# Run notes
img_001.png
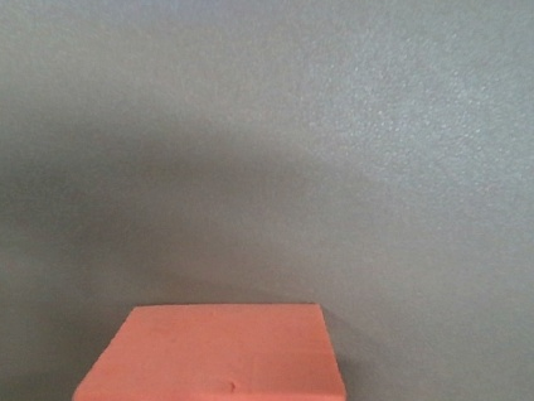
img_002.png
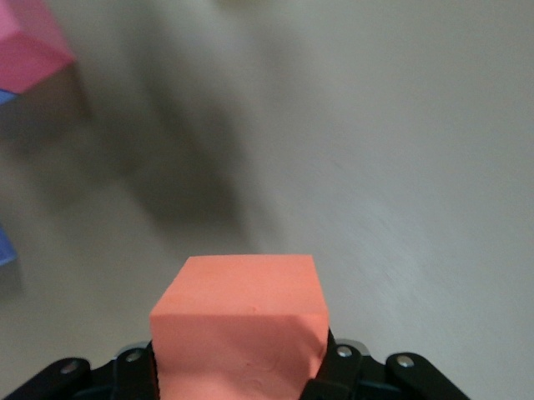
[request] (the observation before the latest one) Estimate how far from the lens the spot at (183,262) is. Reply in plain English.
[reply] That's 0.161m.
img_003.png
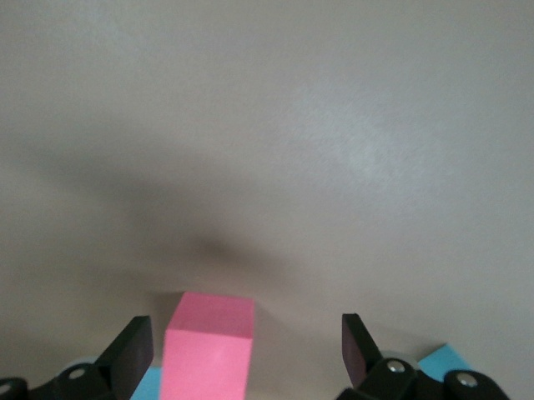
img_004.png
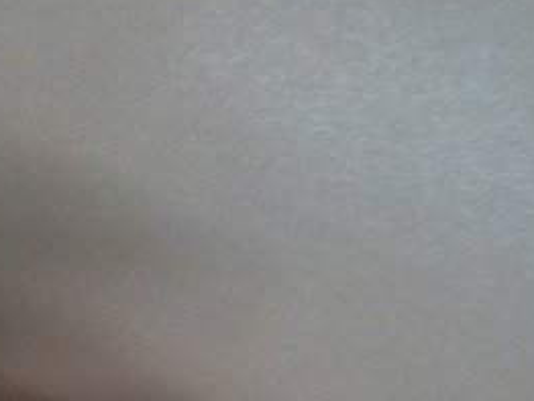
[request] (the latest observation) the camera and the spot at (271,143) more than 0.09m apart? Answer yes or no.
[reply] yes
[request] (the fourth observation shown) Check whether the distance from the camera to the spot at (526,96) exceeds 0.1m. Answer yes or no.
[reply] yes
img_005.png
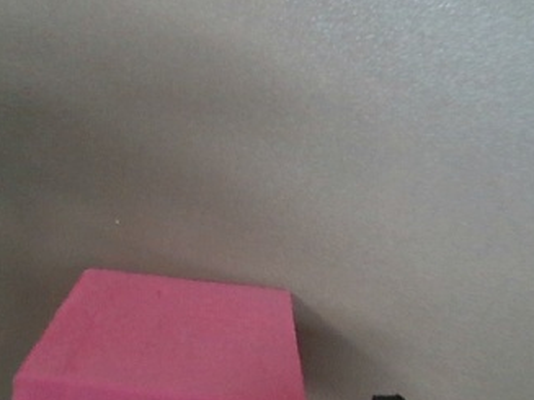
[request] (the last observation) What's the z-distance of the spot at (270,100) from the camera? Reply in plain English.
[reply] The spot at (270,100) sits about 0.167m away.
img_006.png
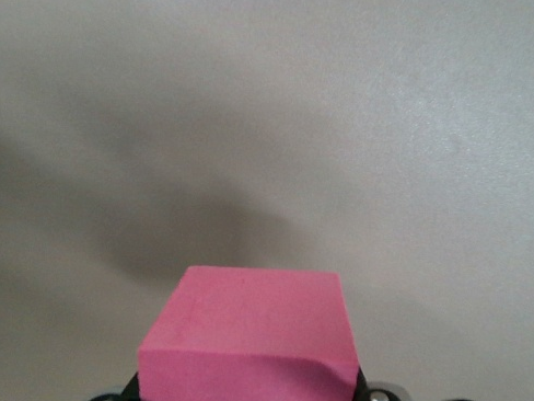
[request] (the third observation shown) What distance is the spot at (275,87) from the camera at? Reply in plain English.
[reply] Depth: 0.251m.
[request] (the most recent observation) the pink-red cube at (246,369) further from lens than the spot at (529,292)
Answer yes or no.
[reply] no
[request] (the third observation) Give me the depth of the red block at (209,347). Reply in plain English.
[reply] Roughly 0.214m from the viewpoint.
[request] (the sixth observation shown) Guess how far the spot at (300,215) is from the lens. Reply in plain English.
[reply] I'd say 0.255m.
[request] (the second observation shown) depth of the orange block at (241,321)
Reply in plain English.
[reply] I'd say 0.106m.
